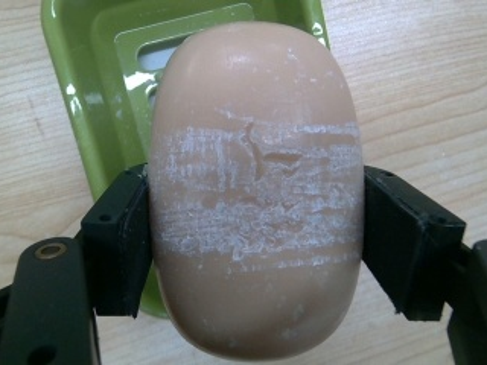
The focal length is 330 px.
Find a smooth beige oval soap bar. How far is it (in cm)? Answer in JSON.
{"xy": [257, 169], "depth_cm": 7.0}
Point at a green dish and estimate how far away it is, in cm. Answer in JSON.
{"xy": [111, 37], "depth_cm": 13.5}
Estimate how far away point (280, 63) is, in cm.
7.5
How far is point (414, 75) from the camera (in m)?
0.150
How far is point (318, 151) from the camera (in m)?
0.072
